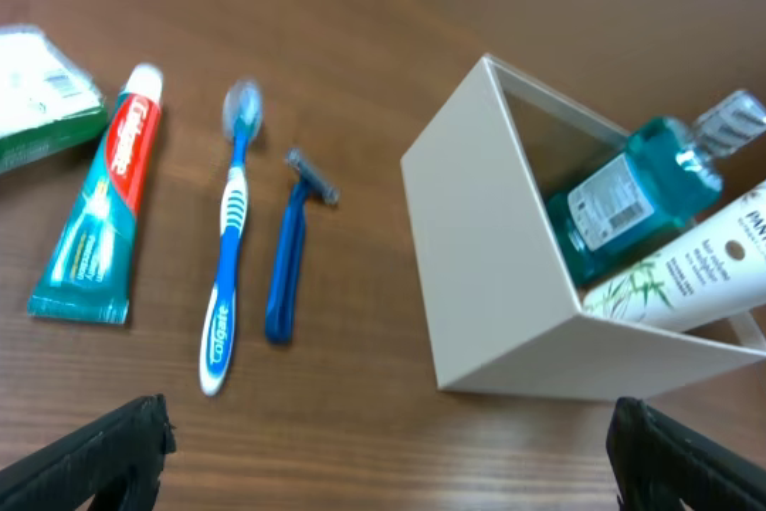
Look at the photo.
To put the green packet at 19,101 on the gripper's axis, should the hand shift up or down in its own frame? In the gripper frame, pointing straight at the green packet at 19,101 requires the gripper to move up.
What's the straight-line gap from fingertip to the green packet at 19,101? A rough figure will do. The fingertips are 21 centimetres from the green packet at 19,101.
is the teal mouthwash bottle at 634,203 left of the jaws No
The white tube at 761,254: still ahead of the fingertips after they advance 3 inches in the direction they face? Yes
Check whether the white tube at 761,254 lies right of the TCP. Yes
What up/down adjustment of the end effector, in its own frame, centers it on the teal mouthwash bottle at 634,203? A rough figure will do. The gripper's vertical error to the teal mouthwash bottle at 634,203, expressed in its own frame, is 4 centimetres down.
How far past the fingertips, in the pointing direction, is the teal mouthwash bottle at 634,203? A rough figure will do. 25 centimetres or so.
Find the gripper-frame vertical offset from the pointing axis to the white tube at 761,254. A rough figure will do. The up/down move of the end effector in its own frame that lines it up with the white tube at 761,254 is 4 centimetres down.
